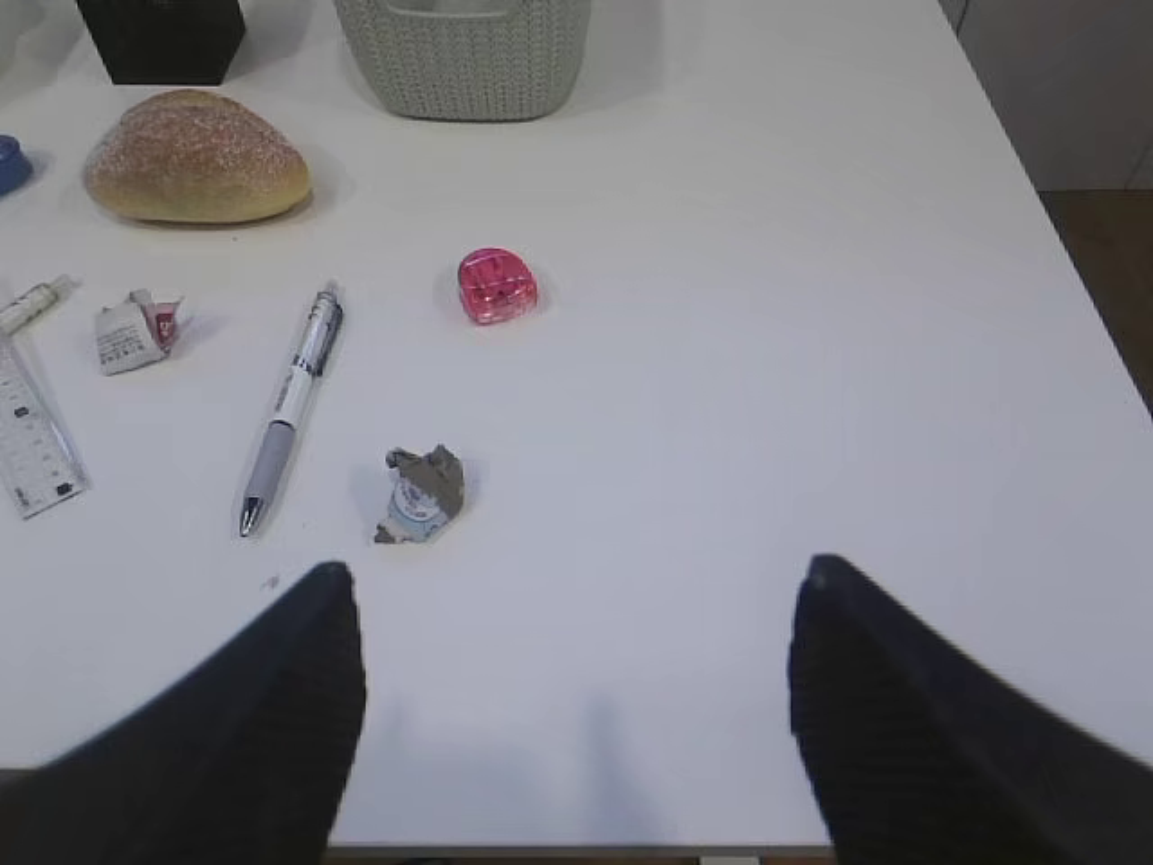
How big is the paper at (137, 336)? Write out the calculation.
Physical span ≈ 3.6 cm
Opposite edges: (137, 291), (137, 366)
Span in pixels = 366 - 291 = 75 px
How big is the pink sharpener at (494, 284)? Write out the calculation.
Physical span ≈ 3.7 cm
Opposite edges: (461, 291), (533, 276)
Span in pixels = √((533 - 461)² + (291 - 276)²) = 74 px
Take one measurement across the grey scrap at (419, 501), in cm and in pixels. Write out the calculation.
Physical span ≈ 3.6 cm
Opposite edges: (419, 456), (419, 541)
Span in pixels = 541 - 456 = 85 px
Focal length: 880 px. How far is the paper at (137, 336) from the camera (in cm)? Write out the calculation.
Depth = focal length · physical span / span in pixels = 880 · 3.6 / 75 = 42.2 cm
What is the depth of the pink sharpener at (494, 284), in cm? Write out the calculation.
Depth = focal length · physical span / span in pixels = 880 · 3.7 / 74 = 44.0 cm
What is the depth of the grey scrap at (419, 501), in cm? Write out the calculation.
Depth = focal length · physical span / span in pixels = 880 · 3.6 / 85 = 37.3 cm
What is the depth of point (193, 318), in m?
0.45
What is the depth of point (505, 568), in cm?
36.5
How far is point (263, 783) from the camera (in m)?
0.09
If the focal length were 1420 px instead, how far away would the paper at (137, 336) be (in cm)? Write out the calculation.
Depth = focal length · physical span / span in pixels = 1420 · 3.6 / 75 = 68.2 cm
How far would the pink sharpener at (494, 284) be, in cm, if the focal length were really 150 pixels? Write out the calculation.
Depth = focal length · physical span / span in pixels = 150 · 3.7 / 74 = 7.5 cm
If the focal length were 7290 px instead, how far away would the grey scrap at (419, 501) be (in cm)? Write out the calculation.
Depth = focal length · physical span / span in pixels = 7290 · 3.6 / 85 = 308.8 cm
